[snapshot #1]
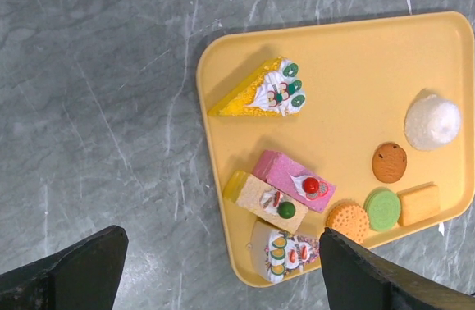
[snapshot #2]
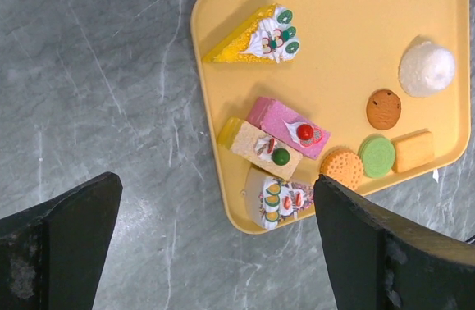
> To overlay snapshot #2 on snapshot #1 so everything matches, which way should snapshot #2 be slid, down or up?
down
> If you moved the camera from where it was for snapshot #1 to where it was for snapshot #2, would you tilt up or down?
down
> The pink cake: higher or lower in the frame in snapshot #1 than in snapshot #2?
lower
